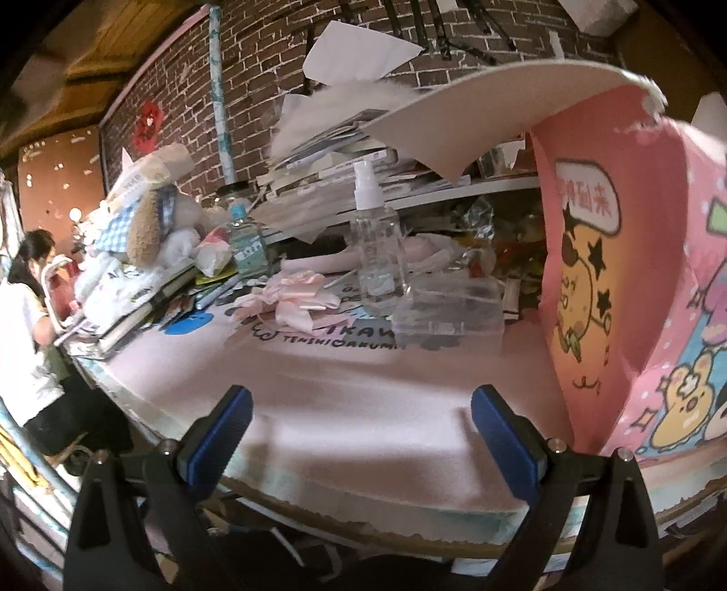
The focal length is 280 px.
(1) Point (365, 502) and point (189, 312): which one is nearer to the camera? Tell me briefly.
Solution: Point (365, 502), by the look of it.
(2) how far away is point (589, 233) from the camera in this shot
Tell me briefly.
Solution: The camera is 82 millimeters from point (589, 233).
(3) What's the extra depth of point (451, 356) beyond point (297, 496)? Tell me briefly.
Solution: About 71 millimeters further away.
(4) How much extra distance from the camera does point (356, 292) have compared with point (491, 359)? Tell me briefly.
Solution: Point (356, 292) is 131 millimeters farther back.
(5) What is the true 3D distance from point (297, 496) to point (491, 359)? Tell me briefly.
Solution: Looks like 139 millimeters.
